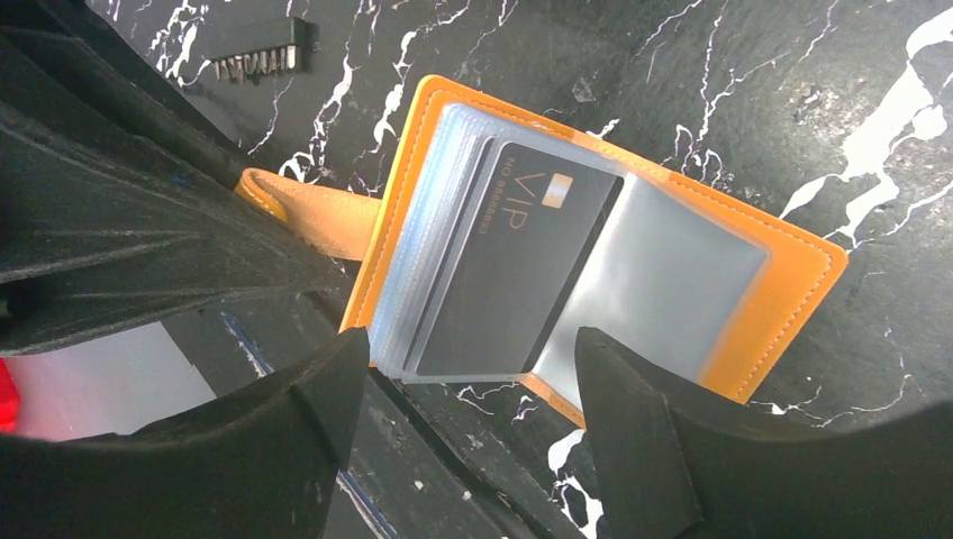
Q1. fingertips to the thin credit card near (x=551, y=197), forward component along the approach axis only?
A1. approx. 0.038 meters

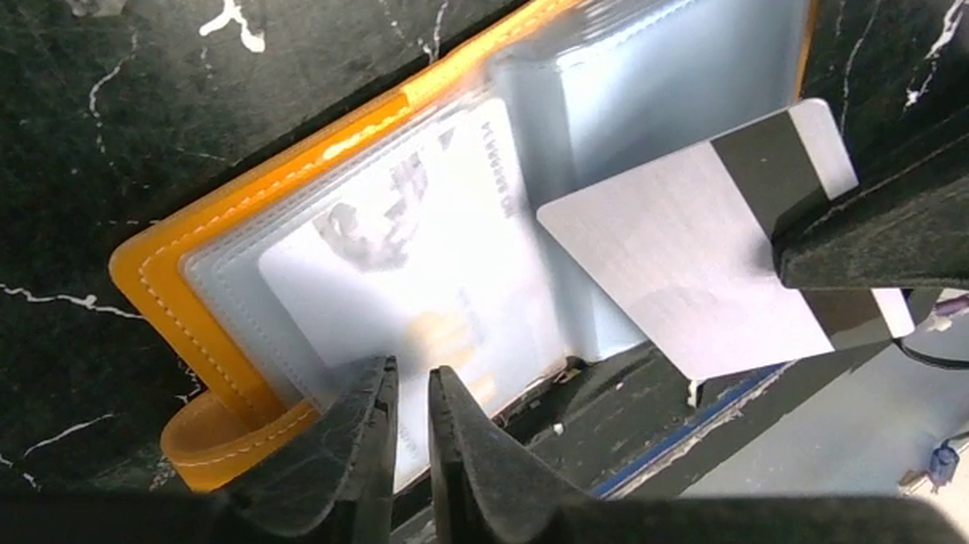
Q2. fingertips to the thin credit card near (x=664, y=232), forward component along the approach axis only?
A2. approx. 0.019 meters

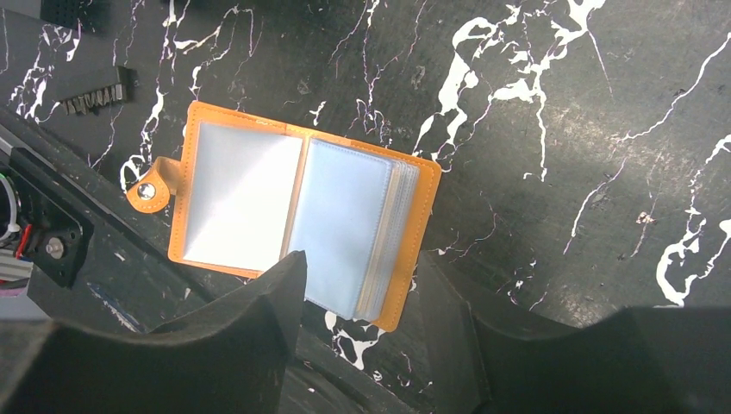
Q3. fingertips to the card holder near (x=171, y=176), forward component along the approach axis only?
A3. approx. 0.073 meters

